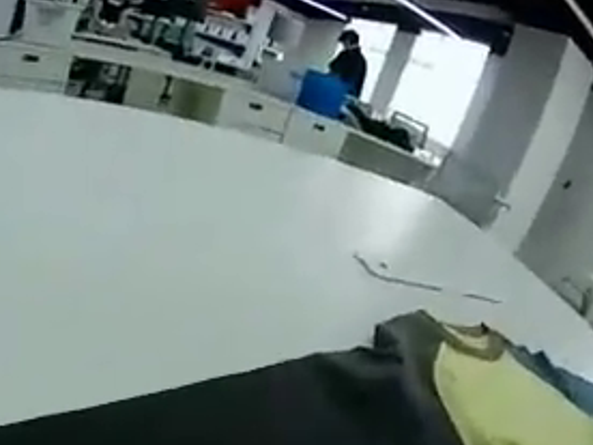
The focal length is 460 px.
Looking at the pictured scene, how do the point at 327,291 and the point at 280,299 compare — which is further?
the point at 327,291

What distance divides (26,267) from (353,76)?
433.1 cm

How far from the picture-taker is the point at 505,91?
411.8cm

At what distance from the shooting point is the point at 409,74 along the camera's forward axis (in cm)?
592.0

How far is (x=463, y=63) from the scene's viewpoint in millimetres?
5225

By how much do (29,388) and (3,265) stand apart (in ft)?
0.392

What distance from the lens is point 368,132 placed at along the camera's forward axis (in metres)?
2.822

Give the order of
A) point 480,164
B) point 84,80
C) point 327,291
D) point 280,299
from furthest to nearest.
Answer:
1. point 480,164
2. point 84,80
3. point 327,291
4. point 280,299

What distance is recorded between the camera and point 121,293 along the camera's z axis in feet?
0.955

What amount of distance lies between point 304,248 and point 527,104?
167.43 inches

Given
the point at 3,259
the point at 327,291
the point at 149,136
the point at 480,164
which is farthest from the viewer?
the point at 480,164

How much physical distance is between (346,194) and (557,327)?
46.4cm

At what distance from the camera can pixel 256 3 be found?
234.96 inches

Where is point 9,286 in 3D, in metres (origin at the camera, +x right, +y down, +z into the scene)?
(-0.182, 0.036, 0.246)

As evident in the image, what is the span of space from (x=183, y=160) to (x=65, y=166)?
207 mm

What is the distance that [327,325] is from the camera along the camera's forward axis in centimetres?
36.6

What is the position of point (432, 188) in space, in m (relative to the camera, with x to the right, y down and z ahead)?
(0.939, -0.261, 3.025)

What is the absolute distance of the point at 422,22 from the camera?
5.757 meters

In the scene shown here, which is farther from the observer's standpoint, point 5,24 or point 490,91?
point 490,91

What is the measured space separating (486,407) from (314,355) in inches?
6.52

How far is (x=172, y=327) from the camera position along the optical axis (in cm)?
28.0

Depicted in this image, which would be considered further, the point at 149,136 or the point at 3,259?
the point at 149,136

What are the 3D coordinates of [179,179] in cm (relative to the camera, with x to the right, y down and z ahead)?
(-14.6, -5.7, 56.3)
